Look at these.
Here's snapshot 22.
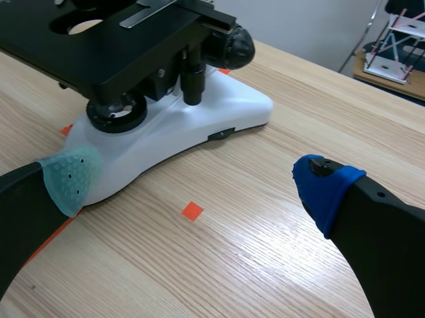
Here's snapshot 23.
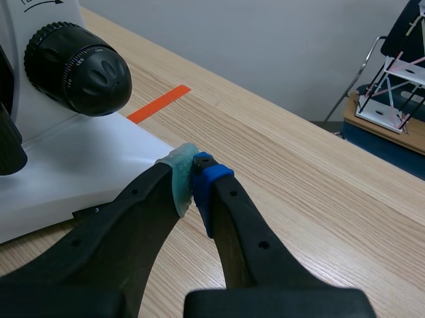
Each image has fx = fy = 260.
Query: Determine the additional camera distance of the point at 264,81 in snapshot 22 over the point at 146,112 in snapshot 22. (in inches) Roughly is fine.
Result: 7
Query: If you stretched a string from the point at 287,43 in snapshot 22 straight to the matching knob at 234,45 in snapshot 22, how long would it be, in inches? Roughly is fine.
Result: 45
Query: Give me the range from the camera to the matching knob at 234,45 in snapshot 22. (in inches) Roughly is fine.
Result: 11
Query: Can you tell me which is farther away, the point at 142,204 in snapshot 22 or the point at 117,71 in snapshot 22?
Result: point at 142,204 in snapshot 22
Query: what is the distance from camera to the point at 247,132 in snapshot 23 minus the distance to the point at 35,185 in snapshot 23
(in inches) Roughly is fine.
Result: 6
